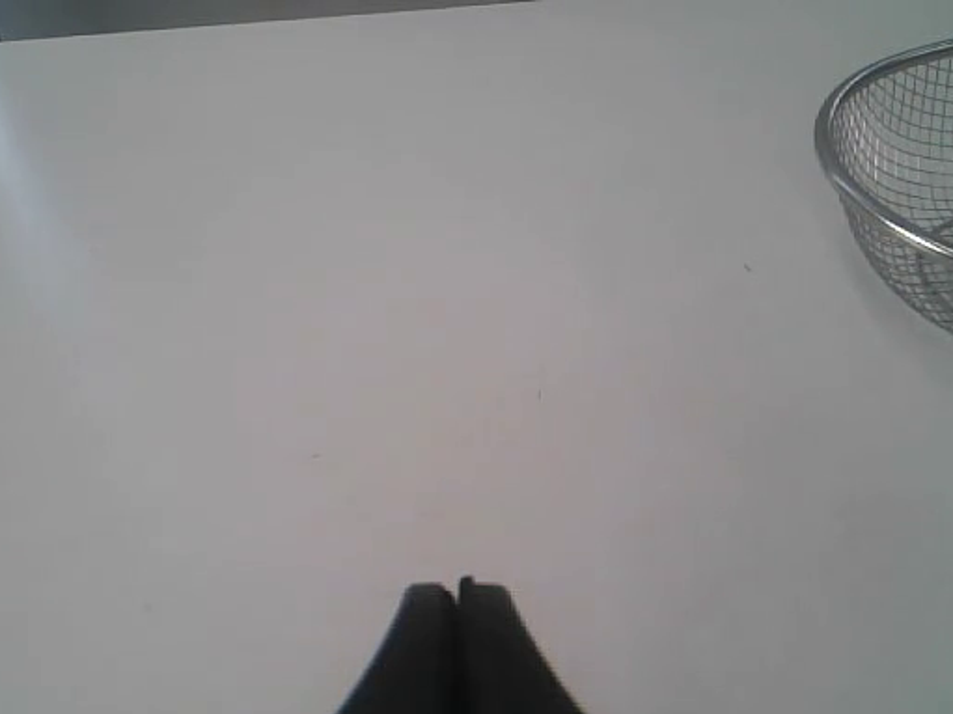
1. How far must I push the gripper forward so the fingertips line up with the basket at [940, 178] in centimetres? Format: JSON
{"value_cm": 34.2}
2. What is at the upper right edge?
It is a metal wire mesh basket or strainer, partly out of view.
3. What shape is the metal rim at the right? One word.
Round
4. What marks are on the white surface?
It has a few tiny dark specks or scratches.
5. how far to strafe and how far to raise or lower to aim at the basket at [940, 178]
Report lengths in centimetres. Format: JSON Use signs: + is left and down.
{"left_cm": -23.1, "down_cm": -2.0}
